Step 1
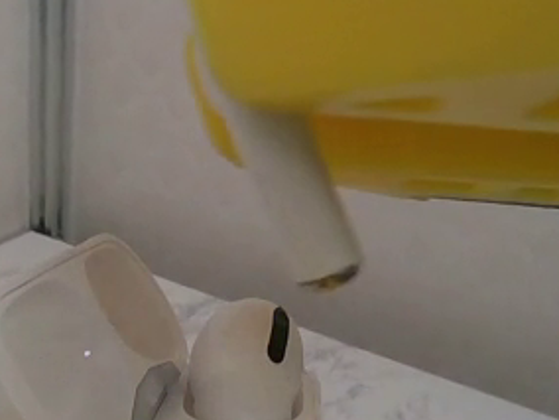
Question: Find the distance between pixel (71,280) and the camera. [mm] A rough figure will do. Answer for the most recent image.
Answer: 82 mm

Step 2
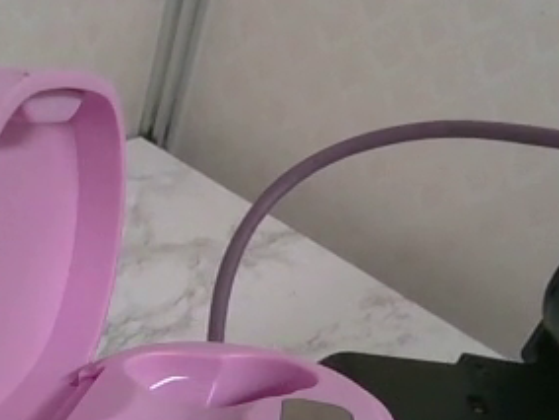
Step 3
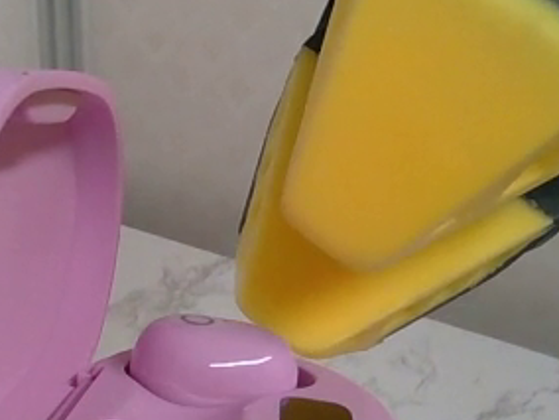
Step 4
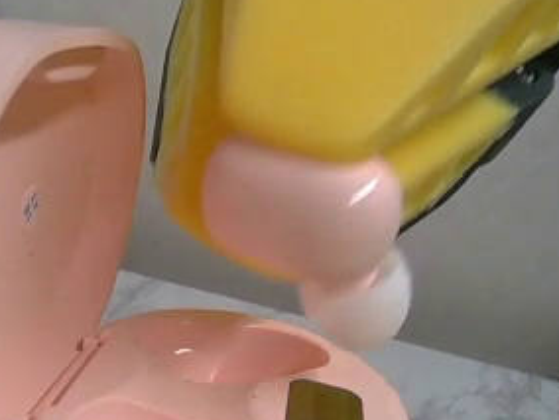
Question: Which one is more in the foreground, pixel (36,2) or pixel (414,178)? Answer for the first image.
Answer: Pixel (414,178)

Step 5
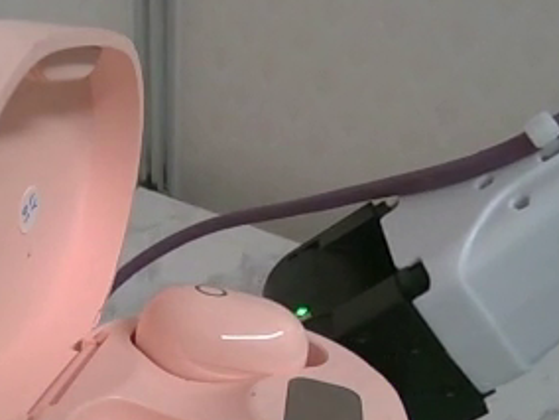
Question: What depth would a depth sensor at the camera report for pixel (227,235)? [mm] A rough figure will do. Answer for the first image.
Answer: 798 mm

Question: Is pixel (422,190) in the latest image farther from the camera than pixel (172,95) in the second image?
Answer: No

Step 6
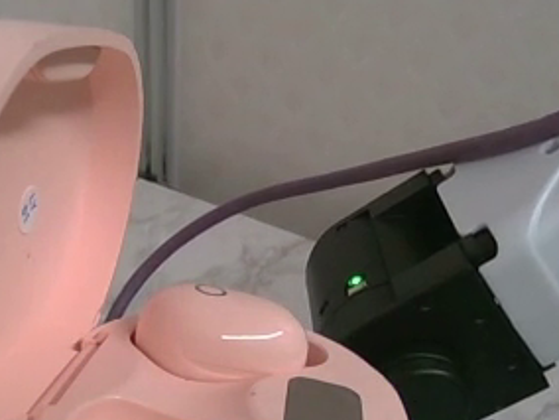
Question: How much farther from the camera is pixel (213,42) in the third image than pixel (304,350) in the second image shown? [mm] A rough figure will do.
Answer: 145 mm

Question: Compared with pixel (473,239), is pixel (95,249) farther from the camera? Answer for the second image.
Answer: No

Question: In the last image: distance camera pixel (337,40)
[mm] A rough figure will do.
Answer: 805 mm

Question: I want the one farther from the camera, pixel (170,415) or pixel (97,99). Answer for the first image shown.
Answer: Pixel (97,99)

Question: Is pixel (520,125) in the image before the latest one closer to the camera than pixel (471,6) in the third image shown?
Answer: No

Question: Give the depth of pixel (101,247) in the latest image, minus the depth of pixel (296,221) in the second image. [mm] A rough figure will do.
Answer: -797 mm

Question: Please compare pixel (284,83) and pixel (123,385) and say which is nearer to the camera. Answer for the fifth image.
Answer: Pixel (123,385)

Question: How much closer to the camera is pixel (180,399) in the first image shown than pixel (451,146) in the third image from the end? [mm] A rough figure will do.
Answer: 24 mm

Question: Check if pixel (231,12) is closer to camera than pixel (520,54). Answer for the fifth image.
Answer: No

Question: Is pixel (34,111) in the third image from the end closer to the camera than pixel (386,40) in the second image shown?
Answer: Yes

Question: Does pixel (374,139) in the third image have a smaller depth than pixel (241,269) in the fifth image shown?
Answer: Yes

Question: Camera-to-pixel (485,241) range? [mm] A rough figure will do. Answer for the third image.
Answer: 134 mm

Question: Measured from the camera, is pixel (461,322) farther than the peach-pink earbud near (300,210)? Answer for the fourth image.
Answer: Yes

